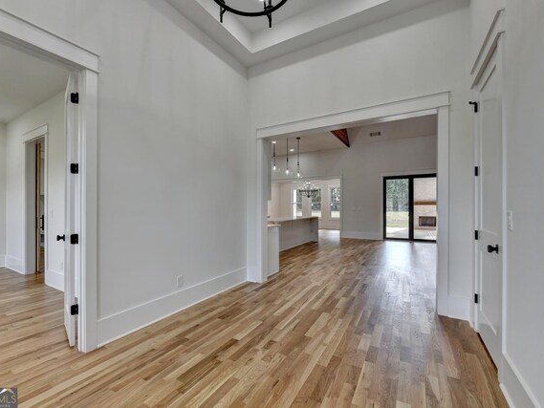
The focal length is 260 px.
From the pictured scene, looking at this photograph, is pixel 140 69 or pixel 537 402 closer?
pixel 537 402

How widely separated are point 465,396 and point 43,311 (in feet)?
13.8

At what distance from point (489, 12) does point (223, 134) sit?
3030mm

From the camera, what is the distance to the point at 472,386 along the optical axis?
1.83 m

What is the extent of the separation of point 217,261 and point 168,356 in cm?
164

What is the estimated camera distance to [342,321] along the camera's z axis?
9.25 feet

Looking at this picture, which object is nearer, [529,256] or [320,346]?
[529,256]

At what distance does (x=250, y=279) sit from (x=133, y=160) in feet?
8.65

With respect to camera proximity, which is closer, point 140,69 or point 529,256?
point 529,256

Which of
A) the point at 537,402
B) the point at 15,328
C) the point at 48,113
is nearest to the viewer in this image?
the point at 537,402

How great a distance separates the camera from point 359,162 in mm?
9782

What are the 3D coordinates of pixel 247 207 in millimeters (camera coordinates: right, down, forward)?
(-426, 65, 4339)

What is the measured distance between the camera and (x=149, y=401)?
1619 millimetres

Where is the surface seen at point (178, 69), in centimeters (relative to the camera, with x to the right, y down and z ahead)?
(-113, -162, 308)

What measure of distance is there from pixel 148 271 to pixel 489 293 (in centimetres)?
323

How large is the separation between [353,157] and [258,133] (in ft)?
21.3

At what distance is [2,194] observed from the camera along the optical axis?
16.4 ft

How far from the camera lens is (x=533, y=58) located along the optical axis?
1453 millimetres

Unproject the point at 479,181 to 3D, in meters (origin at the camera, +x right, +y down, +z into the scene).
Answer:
(2.05, -0.23, 2.64)

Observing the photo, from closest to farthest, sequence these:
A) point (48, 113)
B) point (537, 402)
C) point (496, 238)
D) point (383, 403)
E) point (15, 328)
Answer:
point (537, 402) < point (383, 403) < point (496, 238) < point (15, 328) < point (48, 113)

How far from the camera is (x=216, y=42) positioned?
12.1 ft

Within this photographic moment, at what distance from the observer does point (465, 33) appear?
9.58ft

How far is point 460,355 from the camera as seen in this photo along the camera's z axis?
2202mm
